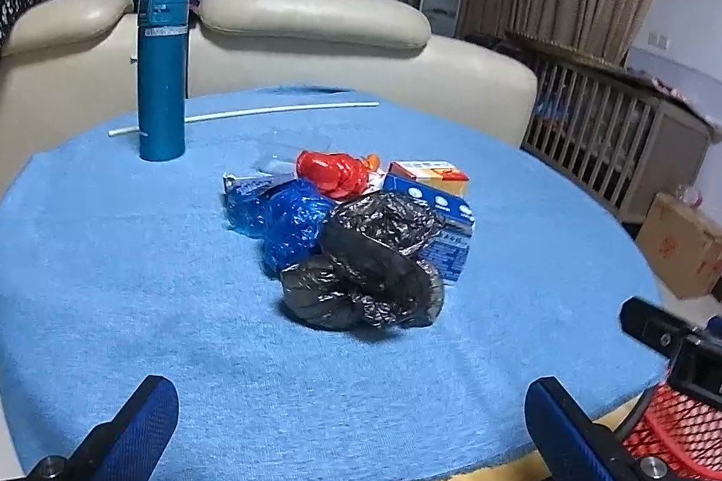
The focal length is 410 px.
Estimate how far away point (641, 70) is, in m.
2.034
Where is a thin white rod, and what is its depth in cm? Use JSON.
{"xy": [276, 109], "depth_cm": 69.6}
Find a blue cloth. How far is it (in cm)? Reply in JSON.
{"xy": [117, 273], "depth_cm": 27.5}
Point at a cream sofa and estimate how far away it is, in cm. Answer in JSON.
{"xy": [310, 26], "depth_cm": 74.7}
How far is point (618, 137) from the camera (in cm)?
169.6
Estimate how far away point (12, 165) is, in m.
0.744
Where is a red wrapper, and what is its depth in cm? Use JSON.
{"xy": [329, 168], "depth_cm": 36.7}
